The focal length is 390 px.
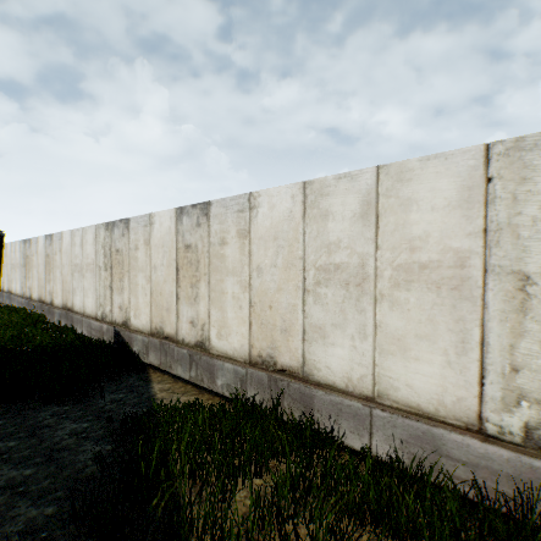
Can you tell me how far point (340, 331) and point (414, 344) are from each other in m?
1.05

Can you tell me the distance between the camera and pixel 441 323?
4.33 m

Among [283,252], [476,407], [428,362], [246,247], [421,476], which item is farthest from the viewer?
[246,247]

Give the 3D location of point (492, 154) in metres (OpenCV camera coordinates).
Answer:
(2.19, -1.14, 3.98)

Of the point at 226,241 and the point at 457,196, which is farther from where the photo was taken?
the point at 226,241

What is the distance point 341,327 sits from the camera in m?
5.29

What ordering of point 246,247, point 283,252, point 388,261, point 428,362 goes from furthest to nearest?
point 246,247 > point 283,252 > point 388,261 > point 428,362

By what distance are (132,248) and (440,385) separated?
26.6ft

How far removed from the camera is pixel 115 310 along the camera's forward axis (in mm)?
10913

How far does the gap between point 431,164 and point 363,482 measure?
3.48 m

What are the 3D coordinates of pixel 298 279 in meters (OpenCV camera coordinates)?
(0.41, 0.14, 5.85)

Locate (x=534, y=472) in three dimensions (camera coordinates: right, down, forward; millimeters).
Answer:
(2448, 1880, 3669)

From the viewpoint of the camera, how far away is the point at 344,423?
17.1 feet

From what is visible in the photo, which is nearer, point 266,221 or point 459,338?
point 459,338

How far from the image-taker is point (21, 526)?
3.67 metres

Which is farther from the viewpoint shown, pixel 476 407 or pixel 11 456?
pixel 11 456

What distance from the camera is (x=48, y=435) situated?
5689mm

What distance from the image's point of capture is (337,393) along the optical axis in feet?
17.4

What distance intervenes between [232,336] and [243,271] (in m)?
1.21

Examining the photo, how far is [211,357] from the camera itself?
7.42 meters

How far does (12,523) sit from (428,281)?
4981 mm

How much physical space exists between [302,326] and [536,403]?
2939 millimetres

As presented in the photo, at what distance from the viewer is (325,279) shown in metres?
5.48
